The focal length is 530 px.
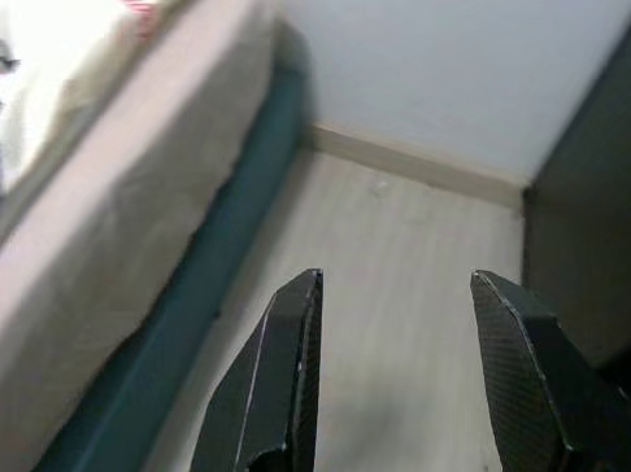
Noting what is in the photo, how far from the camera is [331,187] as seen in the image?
107.8 centimetres

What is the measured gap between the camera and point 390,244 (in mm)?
1015

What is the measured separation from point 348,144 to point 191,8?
0.445m

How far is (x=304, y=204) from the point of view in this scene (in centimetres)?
105.0

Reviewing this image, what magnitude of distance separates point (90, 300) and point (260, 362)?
533 millimetres

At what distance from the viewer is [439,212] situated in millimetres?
1067

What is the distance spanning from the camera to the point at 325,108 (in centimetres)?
104.6

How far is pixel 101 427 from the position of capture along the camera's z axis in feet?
2.048

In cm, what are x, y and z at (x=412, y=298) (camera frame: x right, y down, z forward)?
(17.5, 11.4, 95.5)

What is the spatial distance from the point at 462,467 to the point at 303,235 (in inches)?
18.75

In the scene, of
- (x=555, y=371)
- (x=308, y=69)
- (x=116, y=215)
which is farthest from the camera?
(x=308, y=69)

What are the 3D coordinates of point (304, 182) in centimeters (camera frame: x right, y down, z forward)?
(-2.0, -10.8, 108.0)

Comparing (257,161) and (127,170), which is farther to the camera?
(257,161)

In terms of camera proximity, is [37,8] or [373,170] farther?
[373,170]

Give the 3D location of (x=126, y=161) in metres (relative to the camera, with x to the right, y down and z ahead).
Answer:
(-0.199, -0.079, 0.581)

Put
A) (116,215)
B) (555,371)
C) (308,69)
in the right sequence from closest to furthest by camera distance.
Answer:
(555,371) → (116,215) → (308,69)

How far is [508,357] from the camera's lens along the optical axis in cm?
8.7

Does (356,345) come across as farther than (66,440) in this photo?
Yes

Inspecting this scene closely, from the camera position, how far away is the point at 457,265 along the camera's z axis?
1001 mm

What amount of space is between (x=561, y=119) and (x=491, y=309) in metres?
0.895

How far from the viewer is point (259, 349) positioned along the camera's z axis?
0.081m

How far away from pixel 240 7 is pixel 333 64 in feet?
0.760

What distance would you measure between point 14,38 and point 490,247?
830mm
